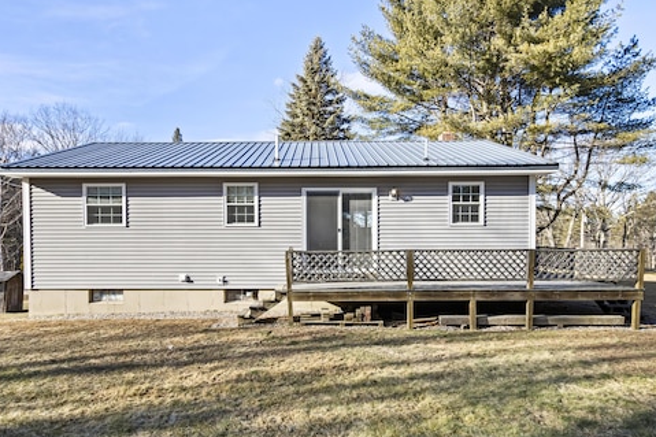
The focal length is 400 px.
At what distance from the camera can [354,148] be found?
1102cm

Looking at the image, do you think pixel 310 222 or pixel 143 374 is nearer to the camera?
pixel 143 374

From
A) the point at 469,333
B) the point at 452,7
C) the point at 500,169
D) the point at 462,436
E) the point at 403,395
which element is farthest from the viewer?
the point at 452,7

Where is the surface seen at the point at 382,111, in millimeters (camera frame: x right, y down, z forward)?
(2526, -4967, 19020)

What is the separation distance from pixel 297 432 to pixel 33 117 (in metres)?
26.1

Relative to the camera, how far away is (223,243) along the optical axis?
29.7 ft

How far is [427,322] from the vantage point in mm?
8036

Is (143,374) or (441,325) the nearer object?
(143,374)

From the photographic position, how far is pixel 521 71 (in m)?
16.1

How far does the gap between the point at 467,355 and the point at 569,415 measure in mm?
1976

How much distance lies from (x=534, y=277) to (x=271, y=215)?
559 cm

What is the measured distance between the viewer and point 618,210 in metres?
28.0

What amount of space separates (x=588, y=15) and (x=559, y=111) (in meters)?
3.49

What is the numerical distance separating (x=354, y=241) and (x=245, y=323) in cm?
304

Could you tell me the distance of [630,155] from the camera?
56.2 feet

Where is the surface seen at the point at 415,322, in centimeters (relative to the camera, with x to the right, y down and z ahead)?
(173, 207, 804)

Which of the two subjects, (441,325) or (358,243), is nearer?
(441,325)

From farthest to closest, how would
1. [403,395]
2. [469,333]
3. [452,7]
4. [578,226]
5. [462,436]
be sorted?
[578,226]
[452,7]
[469,333]
[403,395]
[462,436]

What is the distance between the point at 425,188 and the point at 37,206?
867 cm

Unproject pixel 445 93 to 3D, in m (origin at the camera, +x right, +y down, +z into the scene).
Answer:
(4.97, -5.27, 17.40)

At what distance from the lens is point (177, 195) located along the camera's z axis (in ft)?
29.6

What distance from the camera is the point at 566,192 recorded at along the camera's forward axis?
64.1 feet

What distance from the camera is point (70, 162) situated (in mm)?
8885
